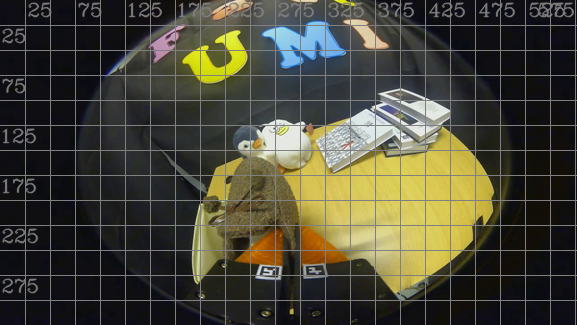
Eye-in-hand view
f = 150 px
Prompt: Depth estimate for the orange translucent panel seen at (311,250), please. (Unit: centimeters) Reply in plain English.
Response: The distance from the camera to the orange translucent panel seen at (311,250) is 9.7 cm.

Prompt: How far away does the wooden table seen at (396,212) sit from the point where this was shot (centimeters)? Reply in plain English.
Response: The wooden table seen at (396,212) lies at roughly 29.4 cm from the camera.

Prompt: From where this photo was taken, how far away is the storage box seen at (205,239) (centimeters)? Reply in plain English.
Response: Looking through the camera, the storage box seen at (205,239) is about 27.3 cm away.

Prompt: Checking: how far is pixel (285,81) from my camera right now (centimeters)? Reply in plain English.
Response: Seen from the camera, pixel (285,81) lies at a depth of 57.6 cm.

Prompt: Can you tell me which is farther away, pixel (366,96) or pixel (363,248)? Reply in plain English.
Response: Ranking pixel (366,96) and pixel (363,248) by depth, the farther comes out as pixel (366,96).

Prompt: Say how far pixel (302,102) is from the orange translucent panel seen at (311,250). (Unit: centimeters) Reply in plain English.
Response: The segment joining pixel (302,102) and the orange translucent panel seen at (311,250) has a length of 71.9 cm.

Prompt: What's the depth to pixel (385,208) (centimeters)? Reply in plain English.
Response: The z-distance from the camera to pixel (385,208) is 31.4 cm.

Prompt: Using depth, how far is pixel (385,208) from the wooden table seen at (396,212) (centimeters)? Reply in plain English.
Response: The Euclidean distance from pixel (385,208) to the wooden table seen at (396,212) measures 3.5 cm.

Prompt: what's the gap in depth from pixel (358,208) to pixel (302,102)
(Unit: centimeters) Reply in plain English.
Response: Seen from the camera, pixel (302,102) lies further off than pixel (358,208) by about 31.2 cm.

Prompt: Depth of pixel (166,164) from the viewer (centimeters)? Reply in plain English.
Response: The depth of pixel (166,164) is 68.4 cm.

